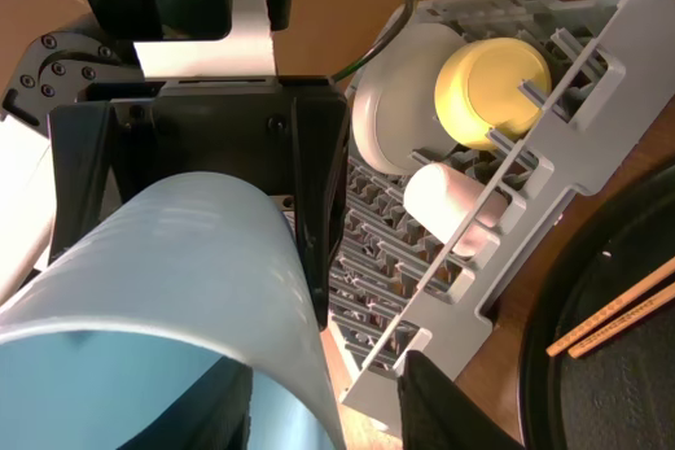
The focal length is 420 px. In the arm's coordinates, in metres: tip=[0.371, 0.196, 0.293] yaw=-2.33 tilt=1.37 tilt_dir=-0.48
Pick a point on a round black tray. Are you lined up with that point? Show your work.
Round black tray: at (647, 396)
Where the gripper would land, going straight down: (321, 371)
Offset right in the picture ≈ -0.025 m (measured parallel to the ground, though from here the point appears right of the landing spot)
Offset up in the picture ≈ 0.081 m (measured parallel to the ground, though from here the point appears below the landing spot)
Picture right, in the arm's axes = (cos(yaw), sin(yaw)) = (cos(-2.33), sin(-2.33)) = (-0.688, -0.725)
Picture up, in the arm's axes = (-sin(yaw), cos(yaw)) = (0.725, -0.688)
Move = offset right × picture right + offset up × picture up = -0.025 × (-0.688, -0.725) + 0.081 × (0.725, -0.688) = (0.076, -0.038) m
Goal = tip + move = (0.371, 0.196) + (0.076, -0.038) = (0.447, 0.158) m
Distance to move = √(0.076² + (-0.038)²) = 0.085 m
Lined up (within 0.02 m)? 0.085 ≥ 0.02, so no
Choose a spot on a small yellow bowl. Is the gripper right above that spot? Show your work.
Small yellow bowl: at (483, 104)
Where the gripper would land, going straight down: (321, 371)
Offset right in the picture ≈ -0.002 m
Offset up in the picture ≈ 0.336 m
Picture right, in the arm's axes = (cos(yaw), sin(yaw)) = (cos(-2.33), sin(-2.33)) = (-0.688, -0.725)
Picture up, in the arm's axes = (-sin(yaw), cos(yaw)) = (0.725, -0.688)
Move = offset right × picture right + offset up × picture up = -0.002 × (-0.688, -0.725) + 0.336 × (0.725, -0.688) = (0.245, -0.230) m
Goal = tip + move = (0.371, 0.196) + (0.245, -0.230) = (0.616, -0.034) m
Distance to move = √(0.245² + (-0.230)²) = 0.336 m
Lined up (within 0.02 m)? 0.336 ≥ 0.02, so no
